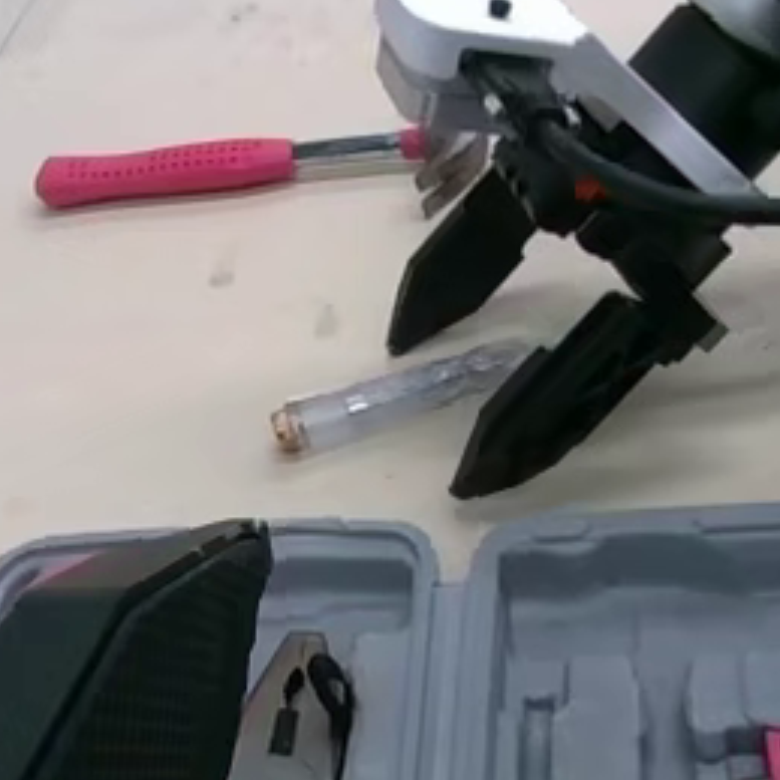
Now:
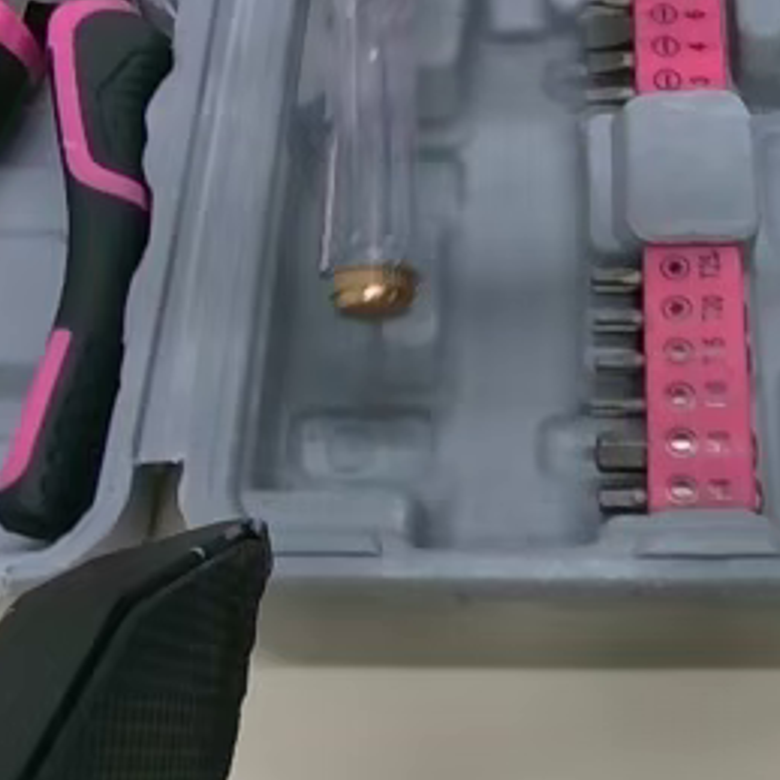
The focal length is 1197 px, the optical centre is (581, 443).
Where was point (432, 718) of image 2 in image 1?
out of view
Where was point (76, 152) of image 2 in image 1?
out of view
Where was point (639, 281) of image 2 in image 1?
out of view
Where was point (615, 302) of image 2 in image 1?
out of view
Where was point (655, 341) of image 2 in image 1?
out of view
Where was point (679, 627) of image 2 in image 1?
out of view
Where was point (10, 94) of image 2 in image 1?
out of view
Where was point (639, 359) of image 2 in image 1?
out of view
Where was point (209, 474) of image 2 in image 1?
out of view
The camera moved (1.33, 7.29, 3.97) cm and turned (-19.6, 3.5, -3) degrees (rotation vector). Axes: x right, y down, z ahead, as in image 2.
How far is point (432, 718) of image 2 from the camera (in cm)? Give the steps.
In image 1: out of view, so can't triangulate
Estimated depth ≈ 17.3 cm
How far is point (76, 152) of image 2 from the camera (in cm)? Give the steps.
In image 1: out of view, so can't triangulate
Estimated depth ≈ 19.9 cm
